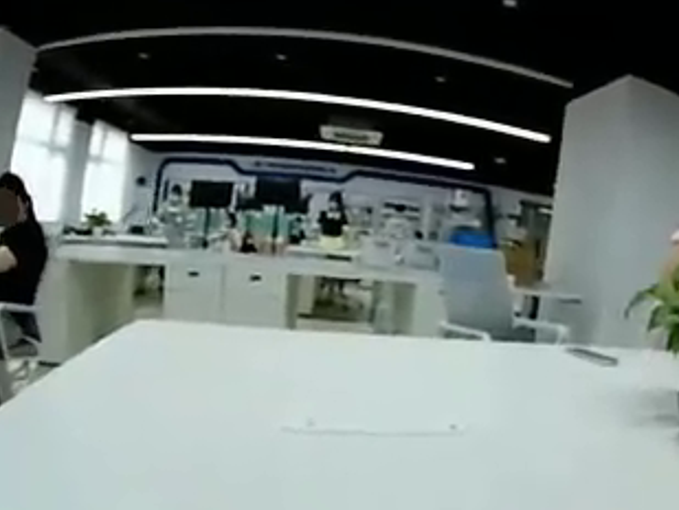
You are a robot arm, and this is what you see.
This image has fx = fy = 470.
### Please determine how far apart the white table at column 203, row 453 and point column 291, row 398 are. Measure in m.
~0.219 m

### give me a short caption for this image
open office seen across a white table

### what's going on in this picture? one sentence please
it's a blurry view across a white tabletop into a bright office with a black ceiling, long strip lights, white desks, an empty chair and a few people in the background.

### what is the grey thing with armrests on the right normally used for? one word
sitting

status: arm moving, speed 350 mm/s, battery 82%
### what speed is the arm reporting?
350 mm/s

